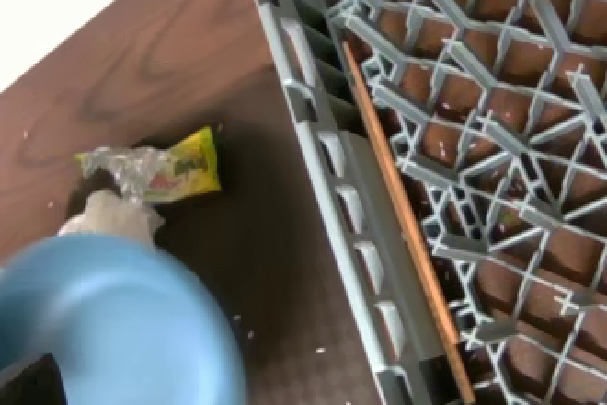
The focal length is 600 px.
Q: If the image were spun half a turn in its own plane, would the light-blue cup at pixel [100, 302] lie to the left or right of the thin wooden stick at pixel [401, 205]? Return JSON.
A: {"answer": "right"}
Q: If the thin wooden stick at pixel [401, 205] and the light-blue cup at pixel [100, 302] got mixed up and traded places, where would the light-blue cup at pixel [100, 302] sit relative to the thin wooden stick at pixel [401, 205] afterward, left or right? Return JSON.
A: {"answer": "right"}
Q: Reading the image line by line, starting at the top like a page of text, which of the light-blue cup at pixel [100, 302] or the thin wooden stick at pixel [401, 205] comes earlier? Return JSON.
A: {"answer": "the thin wooden stick"}
